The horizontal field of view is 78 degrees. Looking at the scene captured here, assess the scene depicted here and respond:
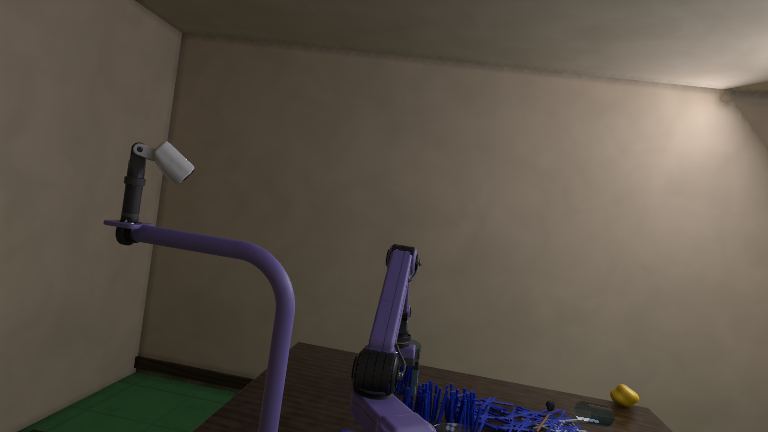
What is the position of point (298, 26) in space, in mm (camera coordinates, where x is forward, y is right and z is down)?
(2890, -522, -1157)

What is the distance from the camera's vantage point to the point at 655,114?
295.0 cm

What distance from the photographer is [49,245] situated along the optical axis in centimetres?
249.9

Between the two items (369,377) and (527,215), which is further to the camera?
(527,215)

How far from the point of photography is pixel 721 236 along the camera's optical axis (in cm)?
290.0

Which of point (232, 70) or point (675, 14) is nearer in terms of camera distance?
point (675, 14)

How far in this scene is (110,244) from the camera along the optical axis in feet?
9.700

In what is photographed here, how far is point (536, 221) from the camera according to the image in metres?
3.044

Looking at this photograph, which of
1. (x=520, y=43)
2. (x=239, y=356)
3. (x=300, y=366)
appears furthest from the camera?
(x=239, y=356)

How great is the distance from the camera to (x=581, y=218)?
300.8 centimetres

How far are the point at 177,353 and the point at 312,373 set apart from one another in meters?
1.932

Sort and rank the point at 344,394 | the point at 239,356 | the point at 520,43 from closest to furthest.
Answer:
1. the point at 344,394
2. the point at 520,43
3. the point at 239,356

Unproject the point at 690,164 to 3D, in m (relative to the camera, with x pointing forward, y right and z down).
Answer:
(2.923, 1.892, -0.318)

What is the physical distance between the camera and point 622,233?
2.975 metres

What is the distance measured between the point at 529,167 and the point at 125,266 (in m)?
2.724

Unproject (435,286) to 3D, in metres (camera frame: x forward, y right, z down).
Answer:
(3.129, 0.340, 0.466)

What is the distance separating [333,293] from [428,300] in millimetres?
644

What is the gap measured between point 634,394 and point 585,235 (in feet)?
3.989

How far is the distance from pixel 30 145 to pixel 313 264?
169.1 cm

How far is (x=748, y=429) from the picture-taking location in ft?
9.451

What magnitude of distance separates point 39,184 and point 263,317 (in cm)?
153.7

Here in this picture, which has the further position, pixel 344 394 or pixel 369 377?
pixel 344 394

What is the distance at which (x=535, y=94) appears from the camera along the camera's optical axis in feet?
9.989
